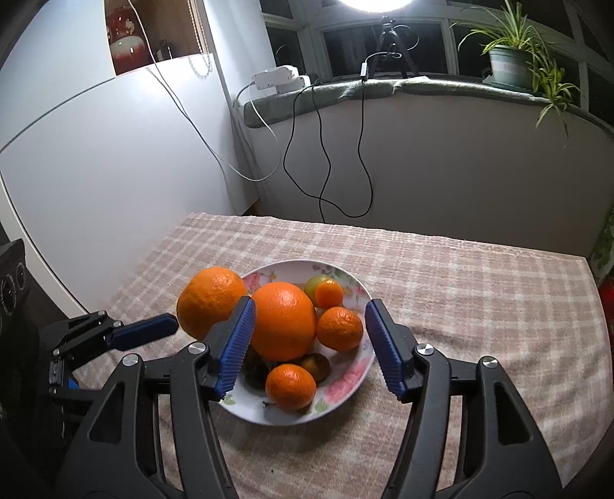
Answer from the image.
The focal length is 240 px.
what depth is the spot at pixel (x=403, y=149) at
Depth: 47.9 cm.
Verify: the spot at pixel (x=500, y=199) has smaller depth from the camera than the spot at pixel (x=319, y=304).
no
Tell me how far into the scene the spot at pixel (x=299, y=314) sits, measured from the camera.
Roughly 18.2 cm from the viewpoint.
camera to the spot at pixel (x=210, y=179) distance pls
Close to 59.6 cm.
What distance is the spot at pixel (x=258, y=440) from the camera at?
14.6 cm, roughly.
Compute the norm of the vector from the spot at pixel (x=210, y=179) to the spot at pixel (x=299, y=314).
About 54.1 cm.
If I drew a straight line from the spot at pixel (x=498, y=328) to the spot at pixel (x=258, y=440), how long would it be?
Approximately 25.1 cm.
